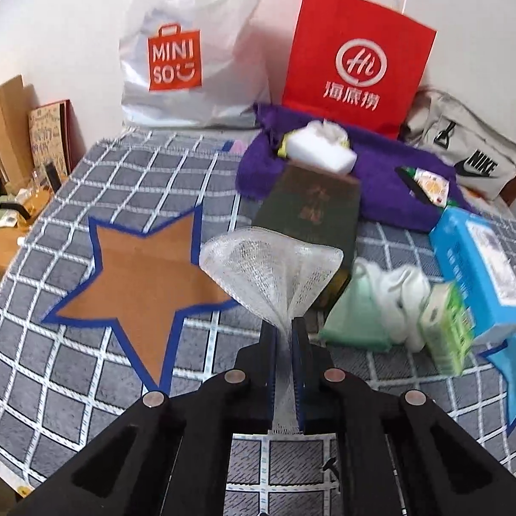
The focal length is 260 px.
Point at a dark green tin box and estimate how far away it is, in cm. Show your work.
Position in the image: (312, 214)
Edge pixels: (252, 220), (356, 246)
Span in the image = √((356 − 252)² + (246 − 220)²) = 107 px
Real span ≈ 7.8 cm
Distance from the camera = focal length × real span ÷ span in the image = 260 × 7.8 ÷ 107 = 19.0 cm
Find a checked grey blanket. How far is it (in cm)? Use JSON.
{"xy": [73, 346], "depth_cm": 14.8}
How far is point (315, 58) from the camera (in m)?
0.326
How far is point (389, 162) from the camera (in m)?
0.417
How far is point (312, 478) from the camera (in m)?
0.130
